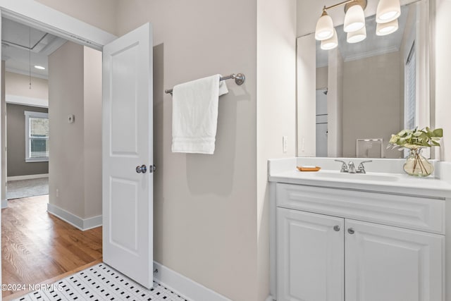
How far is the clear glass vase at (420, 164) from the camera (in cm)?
136.5
